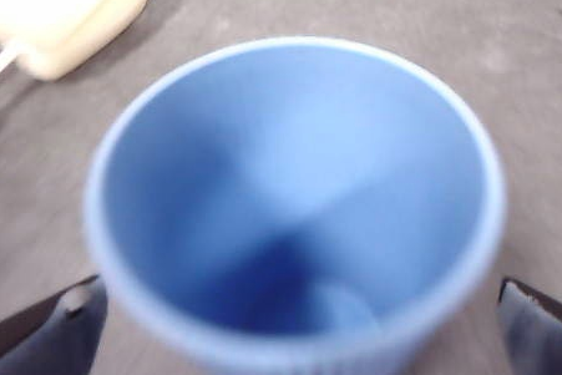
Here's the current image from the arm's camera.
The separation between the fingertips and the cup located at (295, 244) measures 5 cm.
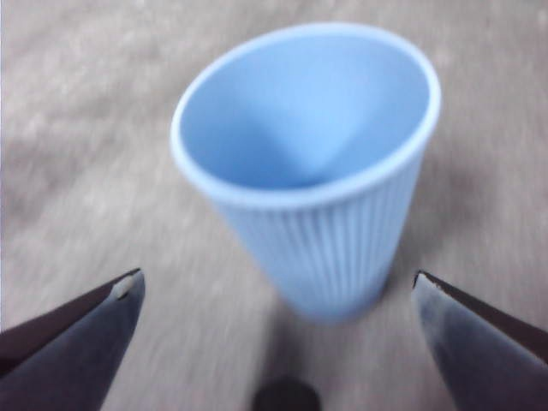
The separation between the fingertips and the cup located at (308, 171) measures 7 cm.
